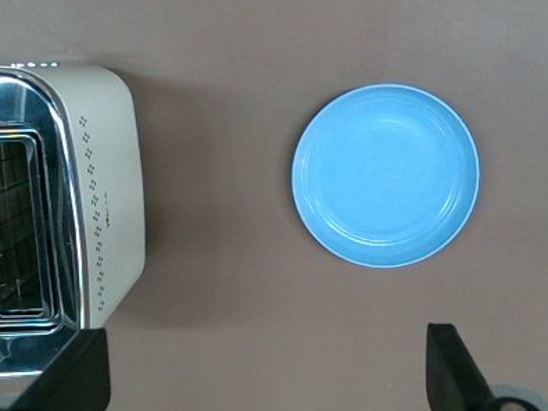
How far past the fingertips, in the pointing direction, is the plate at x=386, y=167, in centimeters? 42.0 centimeters in the pointing direction.
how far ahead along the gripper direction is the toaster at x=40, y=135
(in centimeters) Roughly 24.0 centimeters ahead of the tips.
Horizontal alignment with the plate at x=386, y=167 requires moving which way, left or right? I'd say right.
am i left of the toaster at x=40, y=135 No.
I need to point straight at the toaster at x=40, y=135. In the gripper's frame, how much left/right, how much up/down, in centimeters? Shift 18.8 centimeters left and 4.1 centimeters up.
